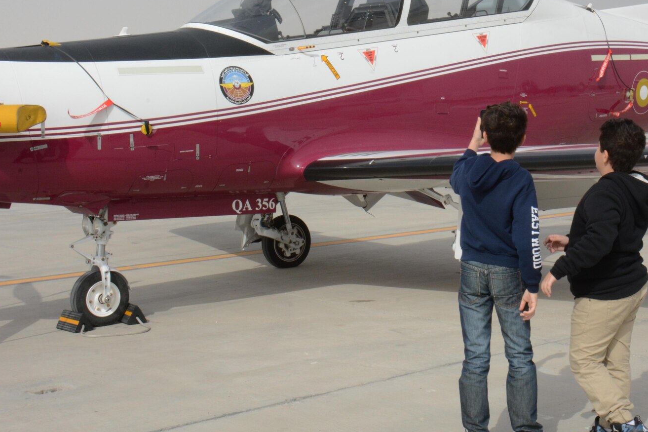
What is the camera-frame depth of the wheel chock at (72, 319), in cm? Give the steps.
Edges: (58, 320), (93, 328)
Actual size across the line of sight ≈ 27.5 cm
Size in pixels = √((93 − 58)² + (328 − 320)²) = 36 px
Focal length ≈ 840 px
Distance from the camera = focal length × actual size / size in pixels = 840 × 27.5 / 36 = 641.7 cm
